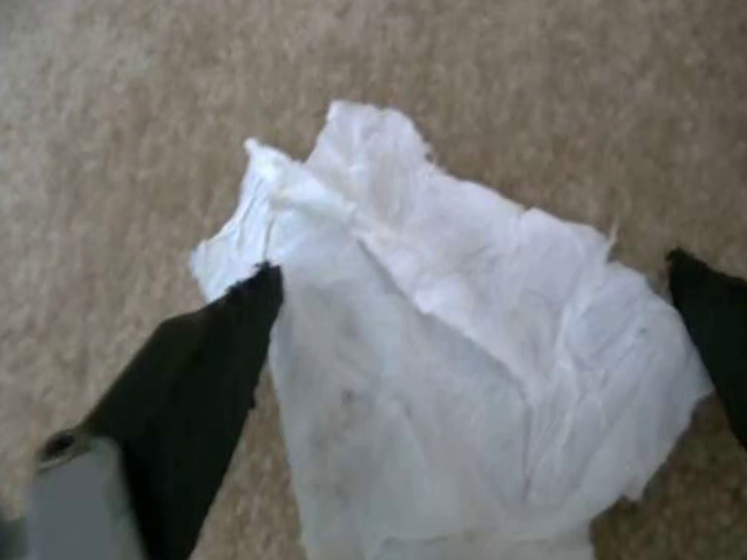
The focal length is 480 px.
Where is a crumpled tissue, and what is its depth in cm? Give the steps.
Pixel: (454, 406)
Edge pixels: (192, 258), (617, 500)
Apparent span = sqrt((617 - 192)^2 + (500 - 258)^2) = 489 px
True span: about 12.9 cm
Depth = focal length * true span / apparent span = 480 * 12.9 / 489 = 12.7 cm
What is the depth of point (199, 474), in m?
0.086
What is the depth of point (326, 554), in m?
0.117
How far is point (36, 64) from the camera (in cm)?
18.5
